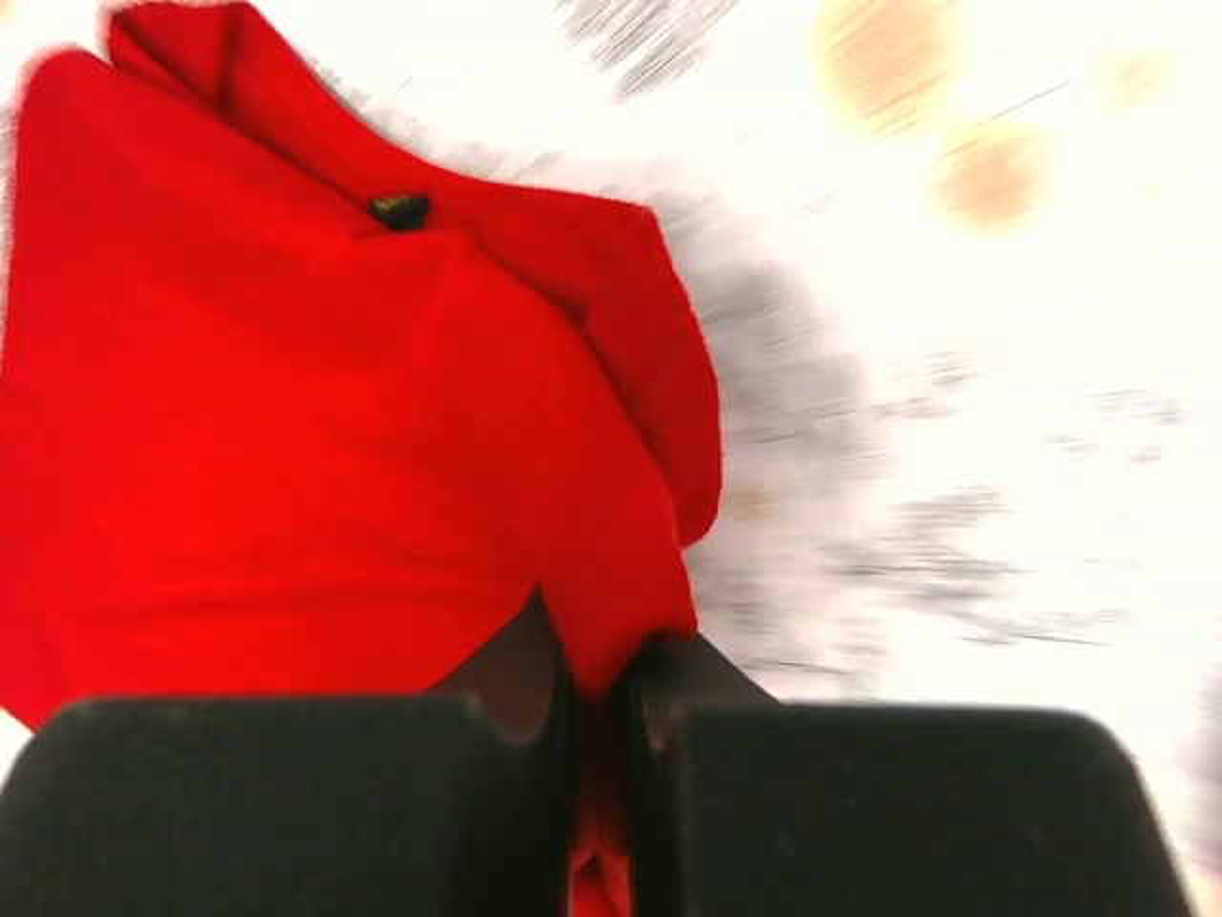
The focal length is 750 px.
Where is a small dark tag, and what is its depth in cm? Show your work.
Pixel: (405, 211)
Opposite edges: (371, 213), (426, 213)
Size in pixels = 426 - 371 = 55 px
True size ≈ 1.4 cm
Distance = focal length * true size / size in pixels = 750 * 1.4 / 55 = 19.1 cm
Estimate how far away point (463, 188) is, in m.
0.182
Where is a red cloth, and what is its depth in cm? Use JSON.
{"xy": [308, 438], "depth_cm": 19.8}
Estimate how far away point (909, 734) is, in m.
0.033
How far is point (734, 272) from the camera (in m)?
0.205
